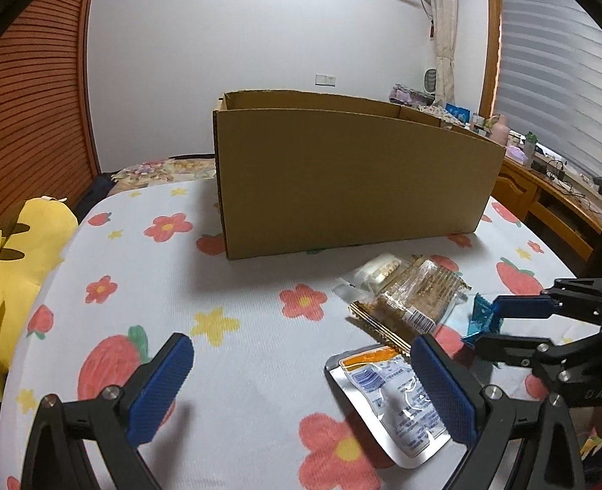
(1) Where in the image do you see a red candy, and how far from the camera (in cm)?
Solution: not in the image
(2) Locate any cloth and estimate the distance from the camera (cm).
Solution: (242,276), 20 cm
(3) Do you have the box in sight?
Solution: yes
